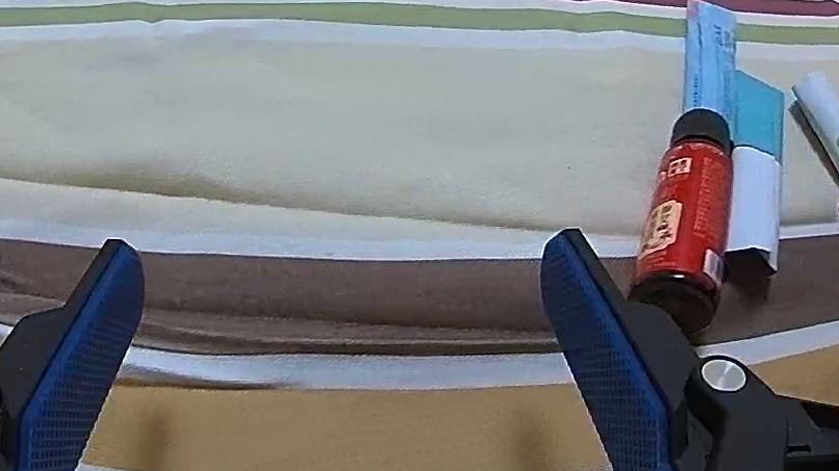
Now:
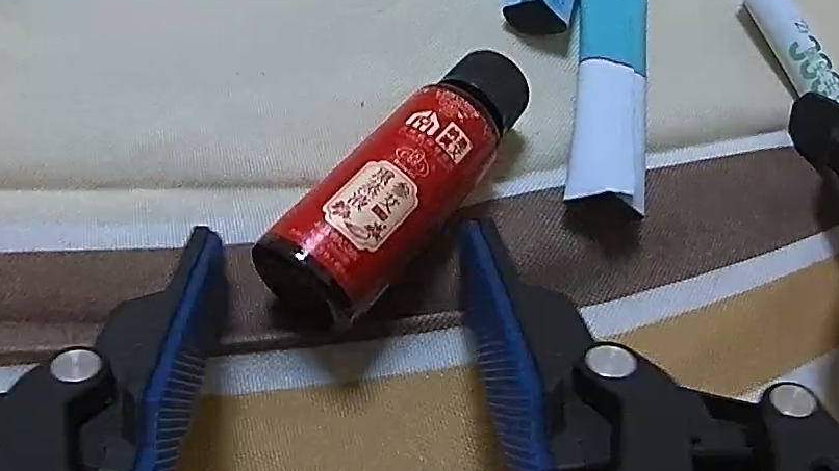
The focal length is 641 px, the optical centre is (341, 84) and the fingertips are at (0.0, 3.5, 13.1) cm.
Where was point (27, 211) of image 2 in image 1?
[291, 225]
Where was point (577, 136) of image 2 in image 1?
[731, 205]
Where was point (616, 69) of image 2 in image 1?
[760, 155]
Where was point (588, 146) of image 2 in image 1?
[740, 213]
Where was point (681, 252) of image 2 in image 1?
[798, 306]
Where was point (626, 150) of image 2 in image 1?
[768, 219]
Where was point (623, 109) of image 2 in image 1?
[765, 188]
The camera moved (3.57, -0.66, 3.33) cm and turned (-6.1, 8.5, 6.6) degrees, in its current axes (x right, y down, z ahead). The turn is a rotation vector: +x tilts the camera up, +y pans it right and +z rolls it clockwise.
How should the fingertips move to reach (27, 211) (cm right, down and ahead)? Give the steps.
Match in image 1: (291, 225)
Lens distortion: too large to triangulate
Estimated depth: about 12.9 cm
Right of the camera: about -7.0 cm
Down from the camera: about 2.9 cm
Offset = (right, down, depth) - fingertips = (-7.0, 2.9, 12.9) - (0.0, 3.5, 13.1) = (-7.0, -0.6, -0.2) cm
Between the fingers? no
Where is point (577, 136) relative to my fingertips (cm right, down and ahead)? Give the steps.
Match in image 1: (731, 205)
Lens distortion: too large to triangulate
Estimated depth: about 13.9 cm
Right of the camera: about 5.4 cm
Down from the camera: about 1.2 cm
Offset = (right, down, depth) - fingertips = (5.4, 1.2, 13.9) - (0.0, 3.5, 13.1) = (5.4, -2.3, 0.8) cm
Between the fingers? no
